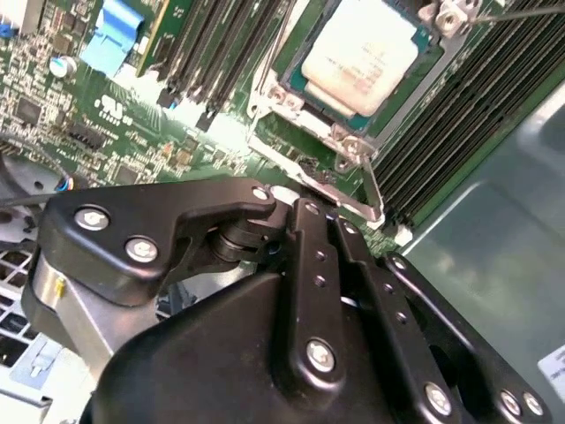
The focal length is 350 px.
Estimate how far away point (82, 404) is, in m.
0.176
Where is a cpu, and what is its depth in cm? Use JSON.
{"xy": [359, 55], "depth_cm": 16.0}
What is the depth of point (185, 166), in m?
0.199
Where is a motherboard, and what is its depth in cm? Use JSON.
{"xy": [106, 115], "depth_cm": 18.5}
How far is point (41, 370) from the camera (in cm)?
18.0
